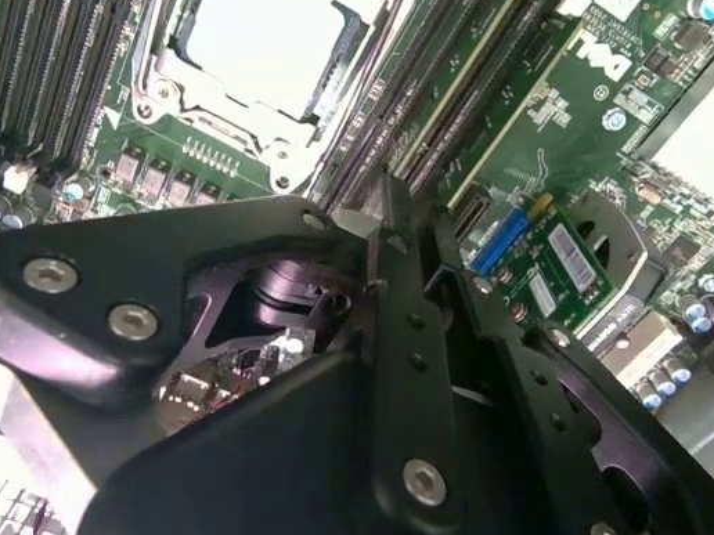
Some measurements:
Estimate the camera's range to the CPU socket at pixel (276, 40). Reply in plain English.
The distance from the camera to the CPU socket at pixel (276, 40) is 0.177 metres.

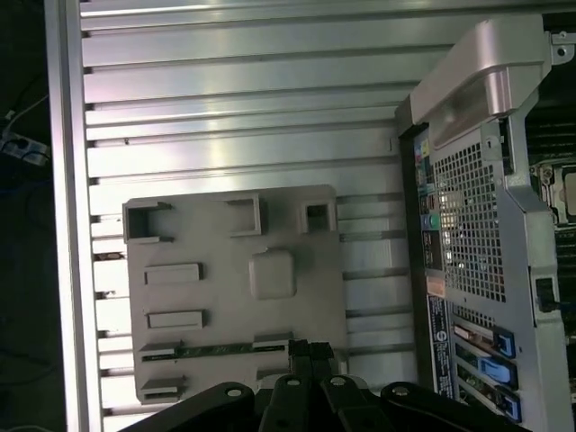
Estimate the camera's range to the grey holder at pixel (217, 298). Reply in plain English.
The distance from the camera to the grey holder at pixel (217, 298) is 0.360 metres.

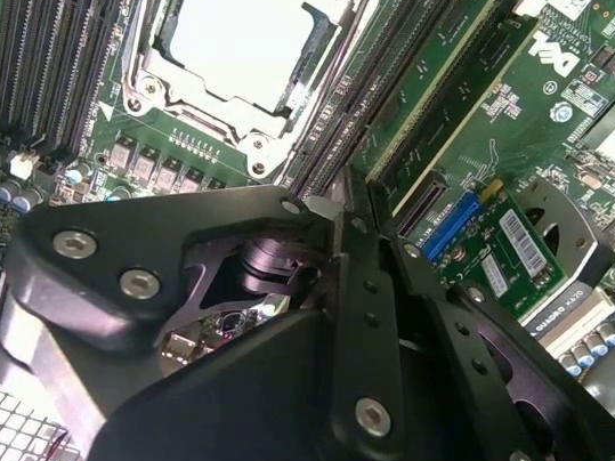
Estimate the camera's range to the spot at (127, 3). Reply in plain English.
The distance from the camera to the spot at (127, 3) is 0.163 metres.

